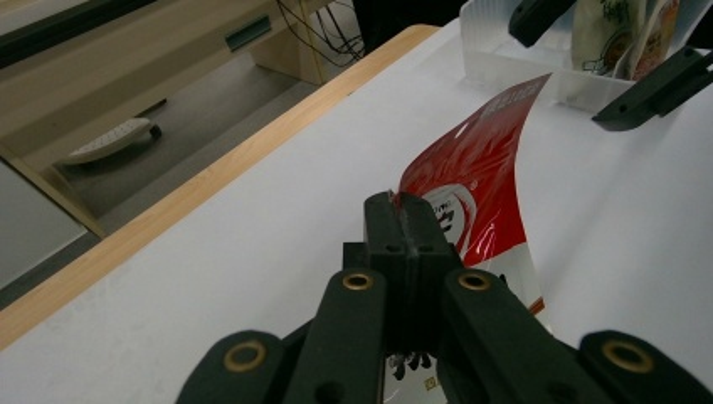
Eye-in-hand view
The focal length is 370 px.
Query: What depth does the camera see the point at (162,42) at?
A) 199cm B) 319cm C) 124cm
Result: C
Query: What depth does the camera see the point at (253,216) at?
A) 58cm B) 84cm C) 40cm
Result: C
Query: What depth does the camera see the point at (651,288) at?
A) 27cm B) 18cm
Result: A
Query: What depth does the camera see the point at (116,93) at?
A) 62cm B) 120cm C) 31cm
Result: B
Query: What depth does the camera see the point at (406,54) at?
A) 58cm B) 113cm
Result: A
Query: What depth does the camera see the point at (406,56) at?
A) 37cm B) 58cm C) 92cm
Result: B
